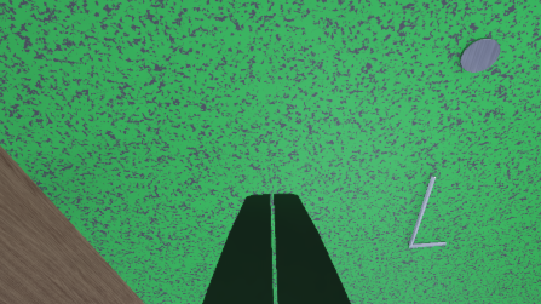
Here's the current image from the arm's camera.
distance gripper fingertips→the coin (centimetres)?

14.2 centimeters.

distance gripper fingertips→the hex key at pixel column 419, row 219 (centimetres)?

19.8 centimeters.

